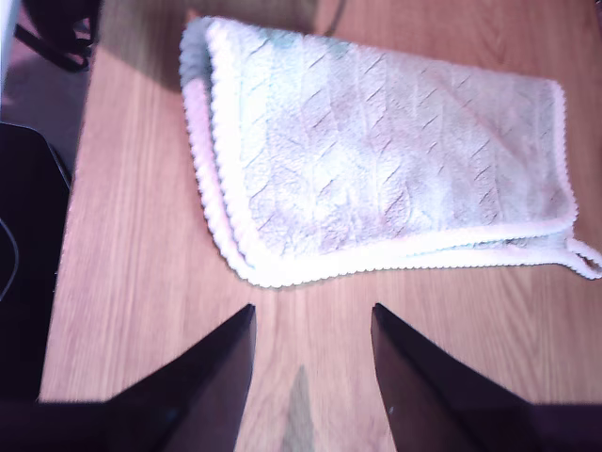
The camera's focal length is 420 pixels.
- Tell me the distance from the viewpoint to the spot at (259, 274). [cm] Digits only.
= 20.1
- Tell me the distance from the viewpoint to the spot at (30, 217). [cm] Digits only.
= 71.2
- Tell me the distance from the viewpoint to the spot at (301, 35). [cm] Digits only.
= 23.0
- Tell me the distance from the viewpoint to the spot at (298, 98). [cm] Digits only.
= 22.7
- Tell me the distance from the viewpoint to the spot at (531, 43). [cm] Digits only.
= 37.6
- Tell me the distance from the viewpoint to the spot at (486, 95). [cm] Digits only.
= 30.9
